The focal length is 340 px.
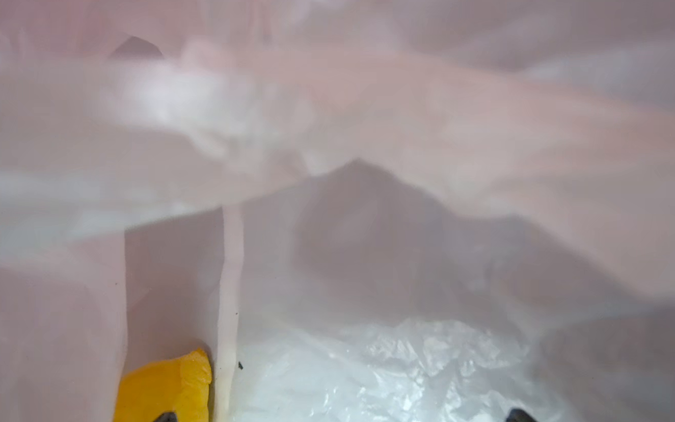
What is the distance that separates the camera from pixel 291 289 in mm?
161

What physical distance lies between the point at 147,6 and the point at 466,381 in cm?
25.8

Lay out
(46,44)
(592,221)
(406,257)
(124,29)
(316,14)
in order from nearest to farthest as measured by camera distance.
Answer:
(592,221)
(406,257)
(316,14)
(124,29)
(46,44)

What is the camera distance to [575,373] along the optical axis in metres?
0.106

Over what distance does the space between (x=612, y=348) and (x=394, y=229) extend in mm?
78

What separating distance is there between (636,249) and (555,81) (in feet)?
0.178

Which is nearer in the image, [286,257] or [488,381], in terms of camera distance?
[488,381]

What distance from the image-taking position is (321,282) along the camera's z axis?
153mm

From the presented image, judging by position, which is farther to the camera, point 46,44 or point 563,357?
point 46,44

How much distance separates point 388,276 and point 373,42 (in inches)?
3.51

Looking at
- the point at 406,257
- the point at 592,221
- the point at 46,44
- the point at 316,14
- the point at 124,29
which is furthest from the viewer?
the point at 46,44

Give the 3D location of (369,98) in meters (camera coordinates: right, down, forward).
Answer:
(0.013, -0.043, 0.144)

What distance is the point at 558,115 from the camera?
0.112m

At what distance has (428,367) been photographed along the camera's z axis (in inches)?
5.06

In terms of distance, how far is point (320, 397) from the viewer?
0.151m

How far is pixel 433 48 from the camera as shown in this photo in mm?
132

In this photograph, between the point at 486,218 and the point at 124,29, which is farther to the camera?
the point at 124,29

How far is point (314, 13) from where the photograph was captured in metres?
0.159

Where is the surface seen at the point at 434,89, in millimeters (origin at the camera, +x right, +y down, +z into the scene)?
(36, -42, 131)

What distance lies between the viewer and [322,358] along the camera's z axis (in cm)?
15.1

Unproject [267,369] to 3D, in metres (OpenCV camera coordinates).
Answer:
(-0.035, 0.074, 0.166)

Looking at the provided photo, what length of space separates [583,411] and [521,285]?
0.132 ft

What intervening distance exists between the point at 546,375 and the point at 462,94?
9.5 cm
